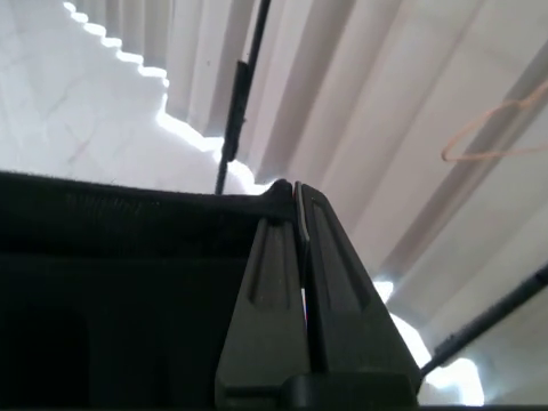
point <298, 35> z distance from camera: 1.18 m
farther from viewpoint point <169, 177> vs point <343, 96>: point <169, 177>
depth difference (point <120, 111> farther than point <355, 185>): 0.50 m
camera range to point <274, 168>: 1.55 m
point <193, 56> distance from lens: 1.60 m
direct distance point <193, 56>–point <343, 96>: 0.76 m
